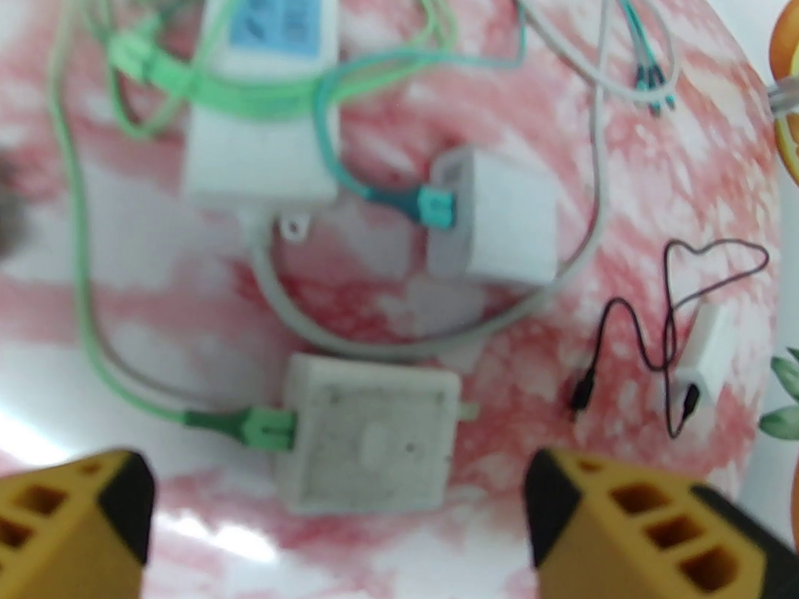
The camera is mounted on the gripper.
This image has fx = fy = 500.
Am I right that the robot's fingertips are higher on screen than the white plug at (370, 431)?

No

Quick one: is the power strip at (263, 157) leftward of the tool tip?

Yes

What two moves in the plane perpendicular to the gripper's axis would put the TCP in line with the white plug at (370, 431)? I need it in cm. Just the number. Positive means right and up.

0.8, -3.9

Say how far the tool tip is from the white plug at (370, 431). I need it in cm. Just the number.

6.4

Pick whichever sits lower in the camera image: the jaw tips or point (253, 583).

Point (253, 583)

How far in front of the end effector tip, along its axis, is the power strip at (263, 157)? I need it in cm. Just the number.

9.4

